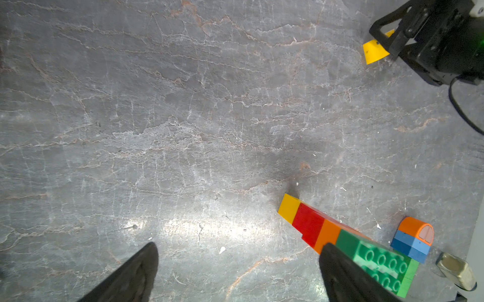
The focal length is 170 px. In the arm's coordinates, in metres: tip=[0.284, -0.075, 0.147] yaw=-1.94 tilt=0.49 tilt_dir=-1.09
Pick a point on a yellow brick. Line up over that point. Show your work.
Yellow brick: at (290, 204)
Going straight down, the gripper lands at: (205, 182)
Gap right in the picture ≈ 0.117 m
Gap up in the picture ≈ -0.036 m
Picture right, in the arm's axes = (cos(yaw), sin(yaw)) = (cos(-1.94), sin(-1.94)) = (-0.361, -0.933)
Picture up, in the arm's axes = (-sin(yaw), cos(yaw)) = (0.933, -0.361)
Move = gap right * picture right + gap up * picture up = 0.117 * (-0.361, -0.933) + (-0.036) * (0.933, -0.361) = (-0.076, -0.096) m
Target = tip + move = (0.284, -0.075) + (-0.076, -0.096) = (0.208, -0.171) m
Length of the move = sqrt((-0.076)^2 + (-0.096)^2) = 0.122 m
Already lined up (within 0.02 m)? 0.122 >= 0.02, so no
